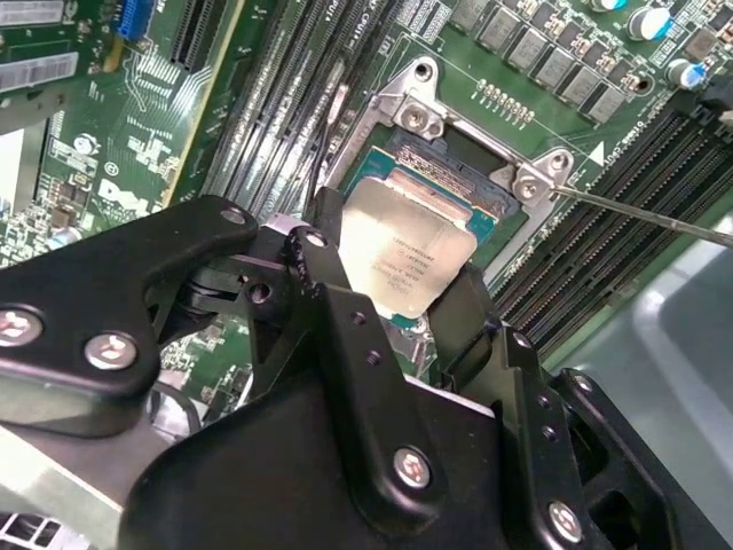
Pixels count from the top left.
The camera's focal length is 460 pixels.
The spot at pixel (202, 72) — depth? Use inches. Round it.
6 in
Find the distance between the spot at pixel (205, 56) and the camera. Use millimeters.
146 mm
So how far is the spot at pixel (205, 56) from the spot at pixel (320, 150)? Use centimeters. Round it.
5 cm
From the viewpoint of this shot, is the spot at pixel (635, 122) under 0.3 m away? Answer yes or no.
yes
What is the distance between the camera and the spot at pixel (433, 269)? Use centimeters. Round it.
15 cm
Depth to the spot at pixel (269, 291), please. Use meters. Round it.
0.11 m
